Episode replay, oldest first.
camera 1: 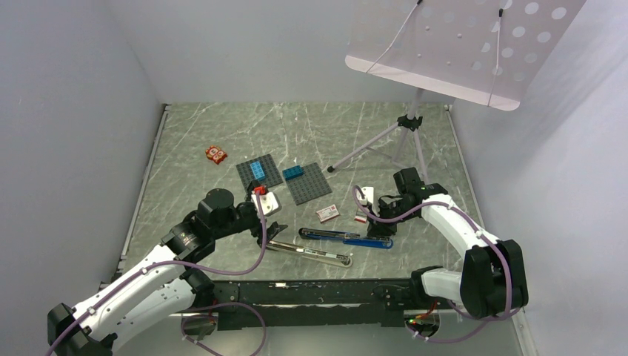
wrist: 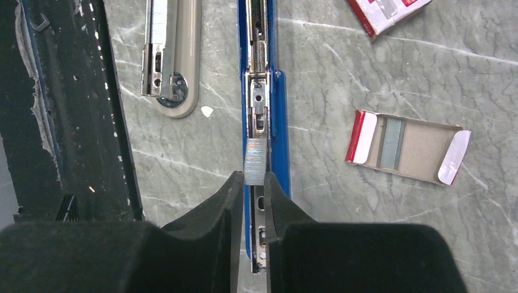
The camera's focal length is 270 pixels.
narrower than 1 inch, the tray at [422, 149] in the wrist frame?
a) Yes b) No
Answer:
b
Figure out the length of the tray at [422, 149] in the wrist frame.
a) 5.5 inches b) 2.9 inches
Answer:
b
